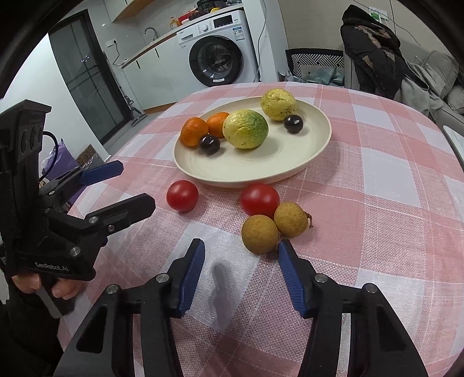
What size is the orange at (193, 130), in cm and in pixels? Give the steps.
True span ~ 4.4 cm
Opposite edges: (183, 144), (203, 119)
Span in the image = sqrt((203 - 183)**2 + (144 - 119)**2) = 32 px
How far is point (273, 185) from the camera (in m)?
0.18
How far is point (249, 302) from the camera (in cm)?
12.0
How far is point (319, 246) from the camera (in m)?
0.13
